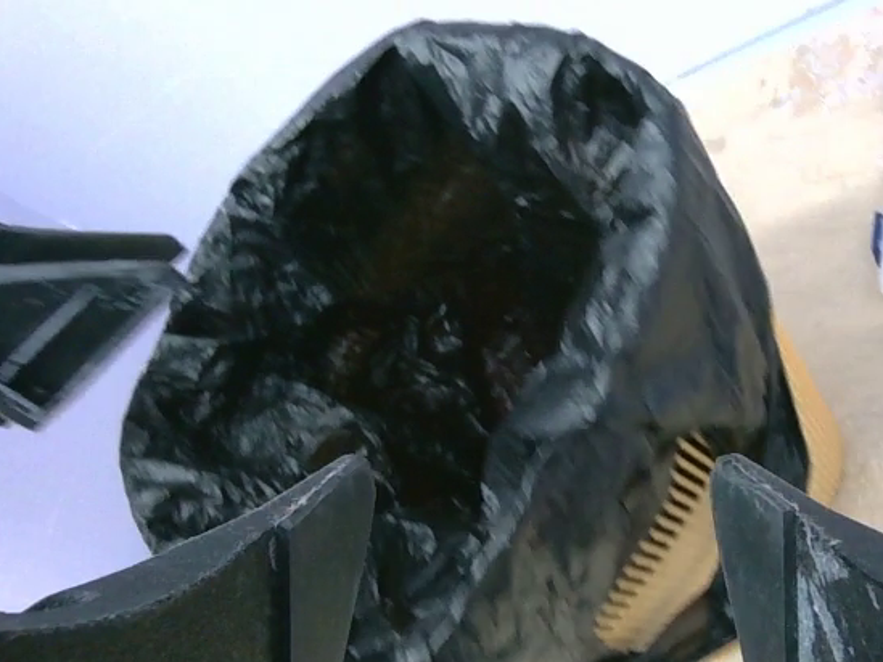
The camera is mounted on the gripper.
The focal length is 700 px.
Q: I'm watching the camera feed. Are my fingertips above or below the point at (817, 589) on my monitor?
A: above
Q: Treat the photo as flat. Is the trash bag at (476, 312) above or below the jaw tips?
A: above
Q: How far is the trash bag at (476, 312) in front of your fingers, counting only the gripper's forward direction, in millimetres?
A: 246 millimeters
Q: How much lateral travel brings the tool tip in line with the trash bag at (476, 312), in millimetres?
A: 41 millimeters left
